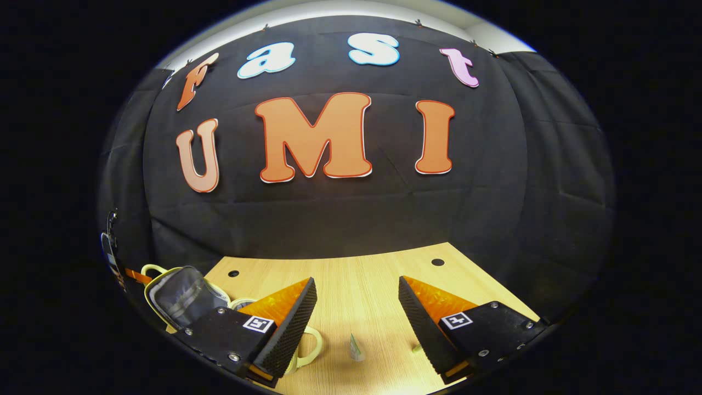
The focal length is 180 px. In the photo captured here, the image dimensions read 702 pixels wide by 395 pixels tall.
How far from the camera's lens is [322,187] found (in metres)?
0.557

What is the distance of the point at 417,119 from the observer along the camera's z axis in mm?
496

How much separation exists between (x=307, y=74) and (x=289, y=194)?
45.5 centimetres

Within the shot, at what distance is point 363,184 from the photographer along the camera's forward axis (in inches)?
22.33

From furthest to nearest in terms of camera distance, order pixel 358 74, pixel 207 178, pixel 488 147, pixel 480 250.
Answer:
pixel 480 250 > pixel 488 147 > pixel 207 178 > pixel 358 74

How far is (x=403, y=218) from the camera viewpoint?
64.0 centimetres

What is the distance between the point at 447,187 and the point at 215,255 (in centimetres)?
108.9

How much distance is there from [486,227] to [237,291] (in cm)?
110.5

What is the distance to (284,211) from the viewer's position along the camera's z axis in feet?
1.901

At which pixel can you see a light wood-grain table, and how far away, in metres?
(373, 285), 0.524 metres

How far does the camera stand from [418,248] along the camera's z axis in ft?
2.368

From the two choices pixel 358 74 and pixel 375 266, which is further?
pixel 375 266

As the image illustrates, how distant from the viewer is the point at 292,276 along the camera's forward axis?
57.7 centimetres

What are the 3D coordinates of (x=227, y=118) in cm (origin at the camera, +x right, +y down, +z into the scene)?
(-41.8, -32.3, 41.2)

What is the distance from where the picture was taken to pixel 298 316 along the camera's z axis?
93mm

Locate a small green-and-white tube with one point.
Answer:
(356, 348)

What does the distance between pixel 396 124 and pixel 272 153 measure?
0.401 meters

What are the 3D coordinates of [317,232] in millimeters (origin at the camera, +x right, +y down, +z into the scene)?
(-125, 123, 629)

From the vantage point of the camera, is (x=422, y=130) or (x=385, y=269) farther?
(x=385, y=269)
